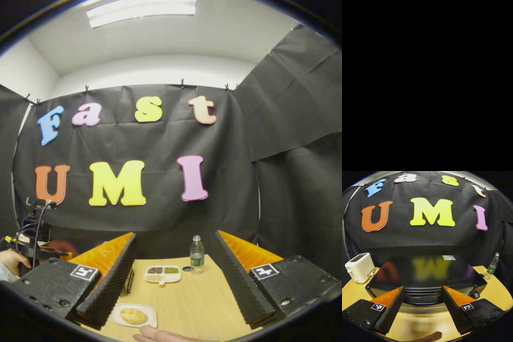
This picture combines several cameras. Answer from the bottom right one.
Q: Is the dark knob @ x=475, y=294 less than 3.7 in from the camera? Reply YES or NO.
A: NO
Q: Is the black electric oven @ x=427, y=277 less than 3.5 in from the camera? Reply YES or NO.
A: NO
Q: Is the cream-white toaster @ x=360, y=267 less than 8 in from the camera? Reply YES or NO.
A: NO
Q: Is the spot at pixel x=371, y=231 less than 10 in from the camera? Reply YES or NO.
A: NO
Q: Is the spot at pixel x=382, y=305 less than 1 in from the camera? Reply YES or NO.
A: NO
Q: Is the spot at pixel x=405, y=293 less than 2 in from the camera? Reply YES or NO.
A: NO
